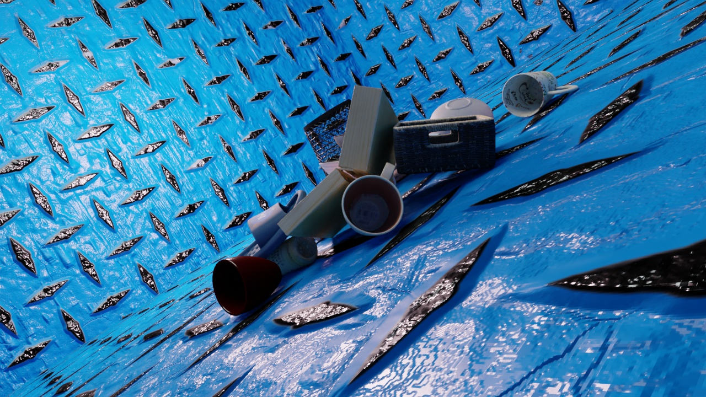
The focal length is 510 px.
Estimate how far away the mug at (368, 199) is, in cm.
73.4
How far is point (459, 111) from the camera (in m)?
1.040
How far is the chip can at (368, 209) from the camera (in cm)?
107.2
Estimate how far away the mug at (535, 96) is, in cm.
95.4
